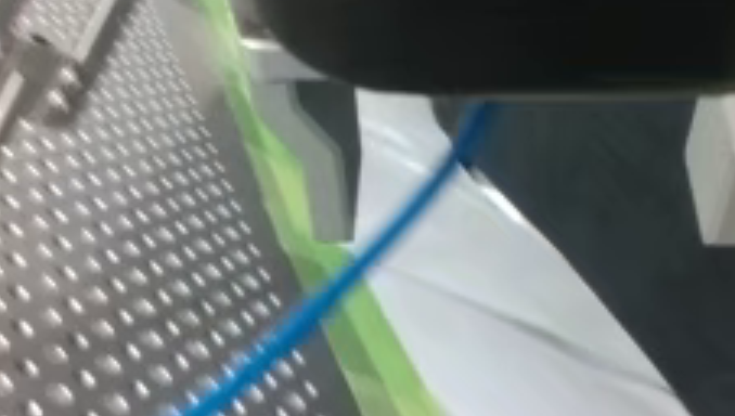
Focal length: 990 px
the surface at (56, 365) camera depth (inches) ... 14.0
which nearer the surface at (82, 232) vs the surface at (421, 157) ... surface at (82, 232)
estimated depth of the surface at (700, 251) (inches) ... 30.1
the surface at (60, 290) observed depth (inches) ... 15.4
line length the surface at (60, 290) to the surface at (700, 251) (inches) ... 21.0
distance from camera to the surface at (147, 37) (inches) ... 26.9
